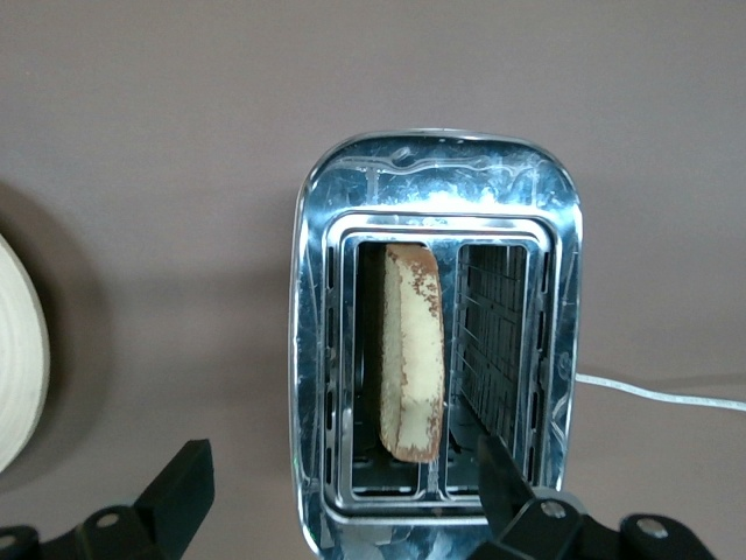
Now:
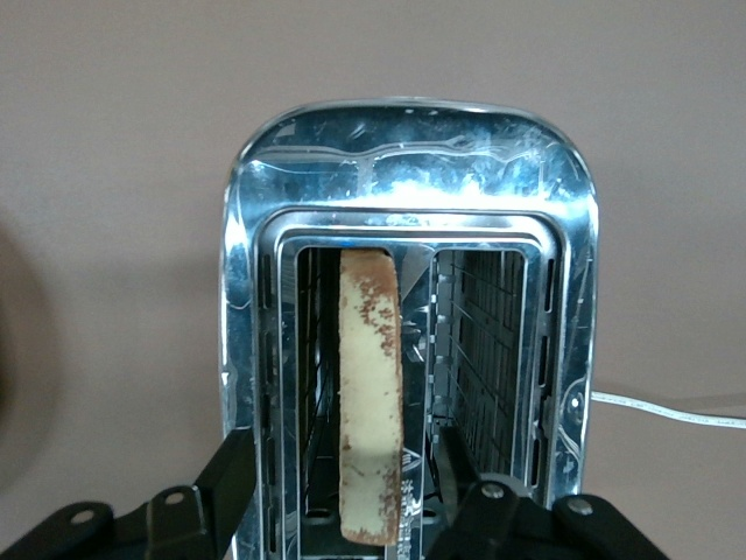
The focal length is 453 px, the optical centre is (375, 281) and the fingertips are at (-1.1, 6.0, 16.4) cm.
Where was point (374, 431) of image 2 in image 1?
[424, 370]
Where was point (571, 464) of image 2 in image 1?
[562, 412]
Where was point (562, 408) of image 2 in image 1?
[555, 367]
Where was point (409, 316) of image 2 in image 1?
[442, 293]
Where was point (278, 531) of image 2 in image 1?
[333, 466]
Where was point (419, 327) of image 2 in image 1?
[447, 303]
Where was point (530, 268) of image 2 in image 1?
[531, 259]
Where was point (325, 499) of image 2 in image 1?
[363, 451]
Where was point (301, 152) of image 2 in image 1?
[361, 169]
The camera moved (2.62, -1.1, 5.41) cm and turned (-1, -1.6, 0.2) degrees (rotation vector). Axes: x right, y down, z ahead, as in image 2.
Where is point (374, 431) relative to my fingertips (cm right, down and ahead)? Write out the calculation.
In image 1: (424, 370)
Lens distortion: small
Without the rotation = (424, 370) rotated by (1, 1.6, -0.2) degrees = (437, 362)
Disparity in y = 362 - 431 = -69 px
Pixels from centre = 362 - 281 = 81 px
Depth = (focal length * move down - pixels from centre * move ahead) / disparity = (453 * (-1.1) - 81 * 5.41) / (-69) = (-498.3 - 438.21) / (-69) = -936.51 / (-69) = 13.6 cm
Right of the camera = (x - centre x) * depth / focal length = (374 - 375) * 13.6 / 453 = 0.0 cm
Down from the camera = (y - centre y) * depth / focal length = (431 - 281) * 13.6 / 453 = 4.5 cm
From the fingertips = (right, down, depth) - fingertips = (0.0, 4.5, 13.6) - (-1.1, 6.0, 16.4) = (1.1, -1.5, -2.8) cm
If I closed now, would that point be between the fingertips? maybe
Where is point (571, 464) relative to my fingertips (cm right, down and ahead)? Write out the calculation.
In image 1: (562, 412)
Lens distortion: small
Without the rotation = (562, 412) rotated by (1, 1.6, -0.2) degrees = (576, 404)
Disparity in y = 404 - 464 = -60 px
Pixels from centre = 404 - 281 = 123 px
Depth = (focal length * move down - pixels from centre * move ahead) / disparity = (453 * (-1.1) - 123 * 5.41) / (-60) = (-498.3 - 665.43) / (-60) = -1163.73 / (-60) = 19.4 cm
Right of the camera ≈ 8.5 cm
Down from the camera ≈ 7.9 cm
From the fingertips = (right, down, depth) - fingertips = (8.5, 7.9, 19.4) - (-1.1, 6.0, 16.4) = (9.6, 1.9, 3.0) cm
If I closed now, would that point be between the fingertips? no
